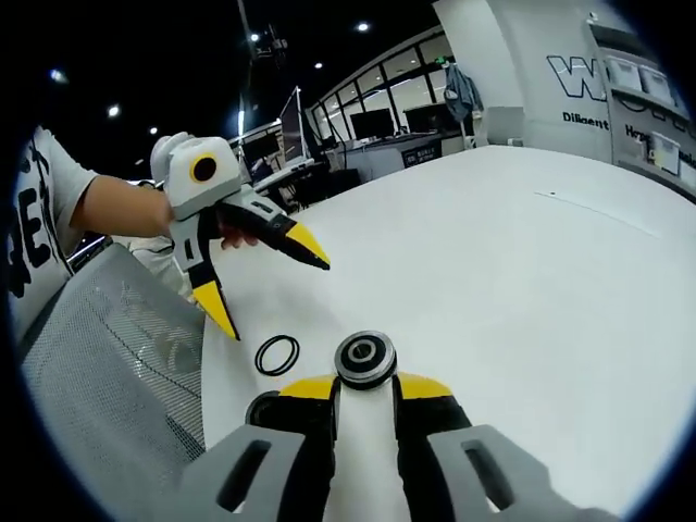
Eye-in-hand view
Measured from the camera, the farther of pixel [547, 349] and pixel [524, 136] is pixel [524, 136].
Pixel [524, 136] lies at a distance from the wheel seen at [367, 360] of about 2232 millimetres.
The image puts pixel [333, 98] at a depth of 3936 millimetres.
The z-distance from the camera to the wheel seen at [367, 360] is 142 millimetres.
Checking pixel [502, 131] against pixel [471, 221], the one with less depth is pixel [471, 221].
The camera is separated from pixel [459, 187] by 429 millimetres.
